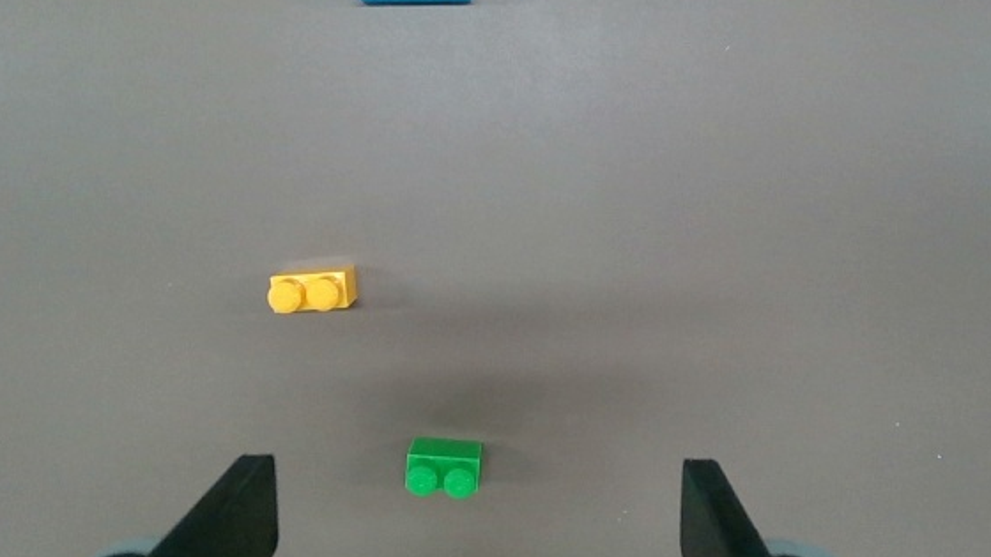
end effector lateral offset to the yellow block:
left: 17.2 cm
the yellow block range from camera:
56.3 cm
